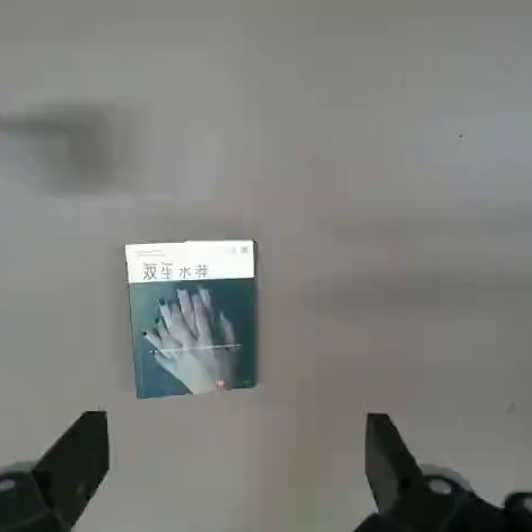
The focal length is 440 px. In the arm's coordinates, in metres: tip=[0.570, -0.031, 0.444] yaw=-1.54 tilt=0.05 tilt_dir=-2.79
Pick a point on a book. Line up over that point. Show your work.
Book: at (194, 319)
Going straight down, the gripper lands at: (257, 258)
Gap right in the image ≈ -0.084 m
Gap up in the image ≈ -0.078 m
Image right, in the arm's axes = (cos(yaw), sin(yaw)) = (cos(-1.54), sin(-1.54)) = (0.031, -1.000)
Image up, in the arm's axes = (-sin(yaw), cos(yaw)) = (1.000, 0.031)
Move = gap right * image right + gap up * image up = -0.084 * (0.031, -1.000) + (-0.078) * (1.000, 0.031) = (-0.081, 0.082) m
Goal = tip + move = (0.570, -0.031) + (-0.081, 0.082) = (0.489, 0.051) m
Distance to move = sqrt((-0.081)^2 + 0.082^2) = 0.115 m
Lined up before the move (within 0.02 m)? 0.115 >= 0.02, so no
